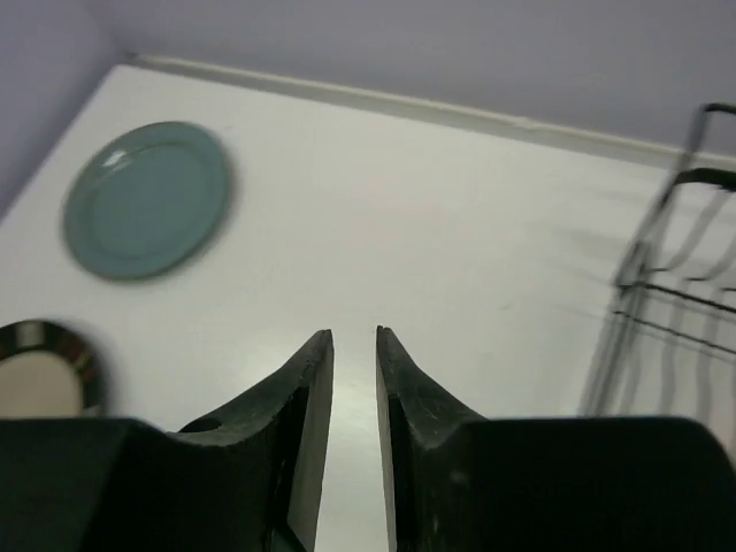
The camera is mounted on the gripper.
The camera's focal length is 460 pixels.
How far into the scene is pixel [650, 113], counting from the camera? Roughly 452 mm.
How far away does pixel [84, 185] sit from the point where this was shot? Roughly 578 mm.
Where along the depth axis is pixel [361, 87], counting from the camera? Roughly 560 mm.
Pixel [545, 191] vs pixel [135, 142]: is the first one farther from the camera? No.
